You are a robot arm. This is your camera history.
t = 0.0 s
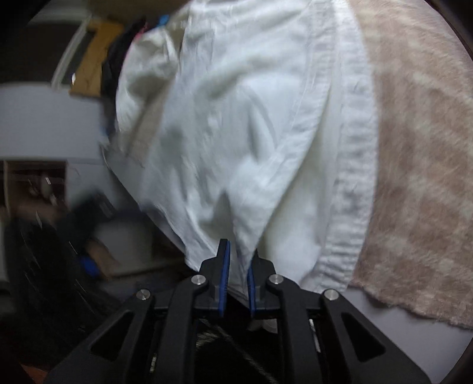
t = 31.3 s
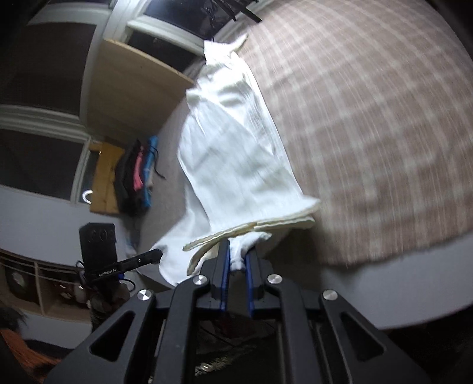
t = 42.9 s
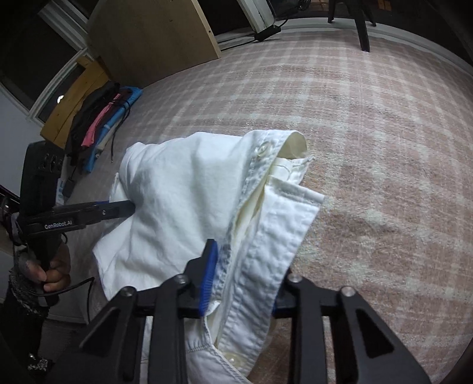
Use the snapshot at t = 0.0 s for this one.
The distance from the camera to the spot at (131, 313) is 2.1 inches.
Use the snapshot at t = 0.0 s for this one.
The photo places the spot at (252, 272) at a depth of 3.5 inches.
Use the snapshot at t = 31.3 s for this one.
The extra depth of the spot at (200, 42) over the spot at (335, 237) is 12.5 inches.
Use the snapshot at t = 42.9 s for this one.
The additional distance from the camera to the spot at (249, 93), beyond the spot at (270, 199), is 6.7 inches.
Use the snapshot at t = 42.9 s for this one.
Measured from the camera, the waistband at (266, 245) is 3.8 inches away.
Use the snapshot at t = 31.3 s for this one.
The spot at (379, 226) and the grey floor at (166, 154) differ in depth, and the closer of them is the spot at (379, 226).
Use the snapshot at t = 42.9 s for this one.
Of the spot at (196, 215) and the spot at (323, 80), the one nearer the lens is the spot at (196, 215).
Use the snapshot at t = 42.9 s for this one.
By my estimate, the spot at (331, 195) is 6.4 inches from the camera.
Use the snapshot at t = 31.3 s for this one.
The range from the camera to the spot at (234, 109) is 11.5 inches.
